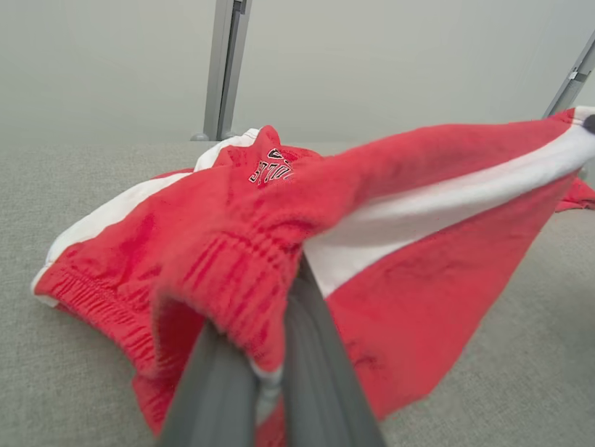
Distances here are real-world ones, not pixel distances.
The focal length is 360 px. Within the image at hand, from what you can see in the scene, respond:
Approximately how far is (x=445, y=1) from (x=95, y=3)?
68.8 cm

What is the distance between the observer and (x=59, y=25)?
48.6 centimetres

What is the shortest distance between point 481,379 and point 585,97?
118.5 centimetres

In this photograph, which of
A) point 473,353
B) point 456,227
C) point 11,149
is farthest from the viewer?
point 11,149

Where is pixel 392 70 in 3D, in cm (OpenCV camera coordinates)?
(21.7, -35.1, 80.5)

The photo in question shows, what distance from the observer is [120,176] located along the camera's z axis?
0.306m

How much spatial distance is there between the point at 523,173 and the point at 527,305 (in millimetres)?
159

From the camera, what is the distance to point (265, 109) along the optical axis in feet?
2.418

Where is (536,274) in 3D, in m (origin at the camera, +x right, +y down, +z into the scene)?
(0.216, 0.046, 0.333)

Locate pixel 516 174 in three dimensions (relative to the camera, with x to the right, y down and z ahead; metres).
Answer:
(0.109, -0.024, 0.181)

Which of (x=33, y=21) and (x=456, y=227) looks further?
(x=33, y=21)

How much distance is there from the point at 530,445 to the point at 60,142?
716 mm

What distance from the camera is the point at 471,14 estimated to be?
793mm

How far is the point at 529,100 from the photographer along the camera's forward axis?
3.488ft

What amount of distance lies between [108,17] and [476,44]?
81.1 centimetres

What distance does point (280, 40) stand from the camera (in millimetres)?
656

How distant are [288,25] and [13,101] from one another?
19.20 inches

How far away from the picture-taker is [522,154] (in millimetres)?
197

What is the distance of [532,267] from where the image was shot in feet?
1.112

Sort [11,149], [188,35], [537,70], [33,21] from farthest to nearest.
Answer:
[537,70], [188,35], [33,21], [11,149]

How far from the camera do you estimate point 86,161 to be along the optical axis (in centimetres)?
31.9

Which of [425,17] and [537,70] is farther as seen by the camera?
[537,70]

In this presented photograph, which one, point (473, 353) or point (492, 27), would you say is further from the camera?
point (492, 27)
